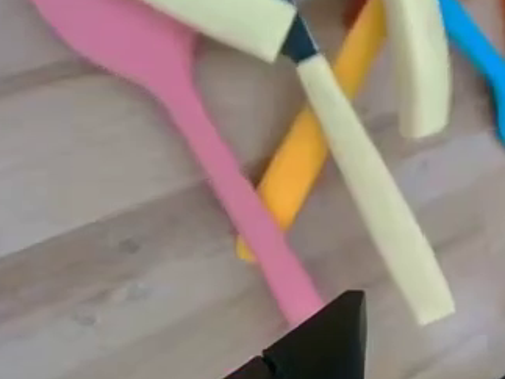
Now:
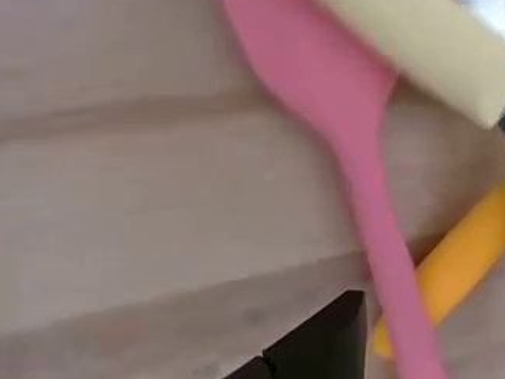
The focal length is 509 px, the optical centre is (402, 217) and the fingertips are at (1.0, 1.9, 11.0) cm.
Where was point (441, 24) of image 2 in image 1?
out of view
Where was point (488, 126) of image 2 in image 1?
[271, 61]
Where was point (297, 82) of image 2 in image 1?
[112, 46]
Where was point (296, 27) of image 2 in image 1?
[96, 1]
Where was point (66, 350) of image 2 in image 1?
out of view
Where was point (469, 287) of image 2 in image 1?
[304, 196]
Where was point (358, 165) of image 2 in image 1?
[184, 107]
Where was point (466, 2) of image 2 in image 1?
out of view
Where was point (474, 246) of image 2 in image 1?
[298, 162]
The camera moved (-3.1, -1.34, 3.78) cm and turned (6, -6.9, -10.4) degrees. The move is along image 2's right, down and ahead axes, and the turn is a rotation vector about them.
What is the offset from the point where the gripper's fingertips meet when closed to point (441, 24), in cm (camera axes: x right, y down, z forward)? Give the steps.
Match in image 1: out of view, so can't triangulate
Depth: about 10.0 cm
Right of the camera = (x - centre x) * depth / focal length = (441 - 402) * 10.0 / 509 = 0.8 cm
Down from the camera = (y - centre y) * depth / focal length = (24 - 217) * 10.0 / 509 = -3.8 cm
Offset = (right, down, depth) - fingertips = (0.8, -3.8, 10.0) - (1.0, 1.9, 11.0) = (-0.2, -5.7, -1.0) cm
Between the fingers? no
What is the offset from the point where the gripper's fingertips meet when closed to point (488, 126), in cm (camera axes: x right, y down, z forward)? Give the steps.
Match in image 1: (271, 61)
Lens distortion: small
Without the rotation = (271, 61) rotated by (-6, 6.9, 10.4) degrees = (361, 105)
Disparity in x = 361 - 488 = -127 px
Pixels from centre = 361 - 402 = -41 px
Depth = (focal length * move right - pixels from centre * move ahead) / disparity = (509 * (-3.1) - (-41) * 3.78) / (-127) = (-1577.9 - (-154.98)) / (-127) = -1422.92 / (-127) = 11.2 cm
Right of the camera = (x - centre x) * depth / focal length = (488 - 402) * 11.2 / 509 = 1.9 cm
Down from the camera = (y - centre y) * depth / focal length = (126 - 217) * 11.2 / 509 = -2.0 cm
Offset = (right, down, depth) - fingertips = (1.9, -2.0, 11.2) - (1.0, 1.9, 11.0) = (0.9, -3.9, 0.2) cm
Between the fingers? no
